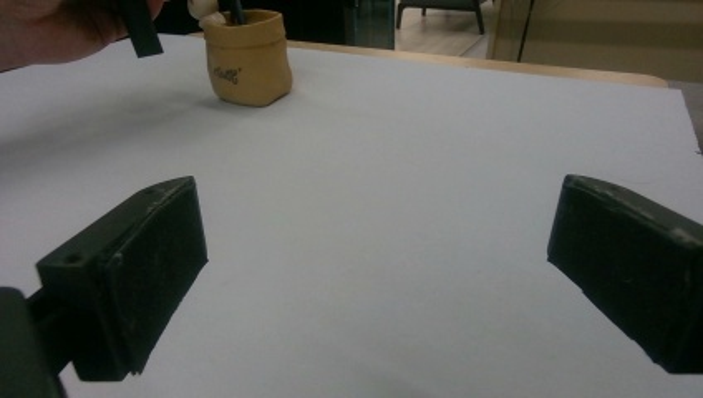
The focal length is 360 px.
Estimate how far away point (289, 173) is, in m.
0.265
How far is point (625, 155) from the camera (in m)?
0.253
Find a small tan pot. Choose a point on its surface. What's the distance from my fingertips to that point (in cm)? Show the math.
Where the fingertips would meet: at (379, 219), depth ~ 11.2 cm
Small tan pot: at (247, 48), depth ~ 33.1 cm
Forward = object depth - fingertip depth = 33.1 - 11.2 = 21.9 cm
Right of the fingertips ~ -10.4 cm
Down from the fingertips ~ -14.4 cm
Straight-line distance = sqrt(forward**2 + right**2 + down**2) = sqrt(21.9**2 + (-10.4)**2 + (-14.4)**2) = 28.2 cm
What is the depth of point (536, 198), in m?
0.223
